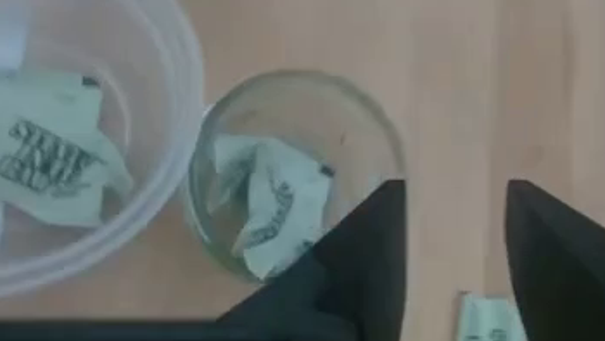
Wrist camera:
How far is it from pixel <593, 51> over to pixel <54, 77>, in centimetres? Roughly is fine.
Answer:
about 26 cm
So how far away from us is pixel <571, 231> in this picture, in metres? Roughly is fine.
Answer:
about 0.08 m
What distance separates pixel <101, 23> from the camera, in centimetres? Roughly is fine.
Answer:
about 19 cm
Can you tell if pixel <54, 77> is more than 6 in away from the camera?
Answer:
yes
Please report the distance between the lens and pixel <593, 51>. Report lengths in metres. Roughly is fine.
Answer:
about 0.29 m
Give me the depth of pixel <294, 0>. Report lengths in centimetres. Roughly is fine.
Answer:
about 24 cm
